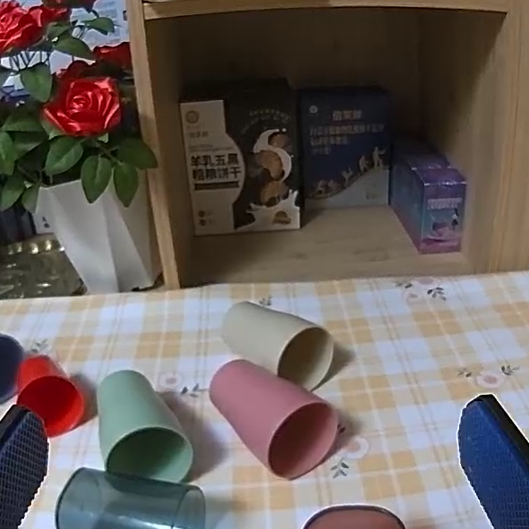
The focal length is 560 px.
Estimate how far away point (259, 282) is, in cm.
70.2
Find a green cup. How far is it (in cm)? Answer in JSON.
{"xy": [130, 420], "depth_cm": 40.4}
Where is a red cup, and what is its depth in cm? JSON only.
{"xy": [45, 388], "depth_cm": 48.7}
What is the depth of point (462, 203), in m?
0.748
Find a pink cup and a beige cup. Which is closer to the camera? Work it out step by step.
Pink cup: at (244, 388), depth ≈ 44.8 cm
Beige cup: at (268, 343), depth ≈ 49.7 cm
Compare the depths: 44.8 < 49.7
Answer: pink cup
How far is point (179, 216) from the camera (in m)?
0.727
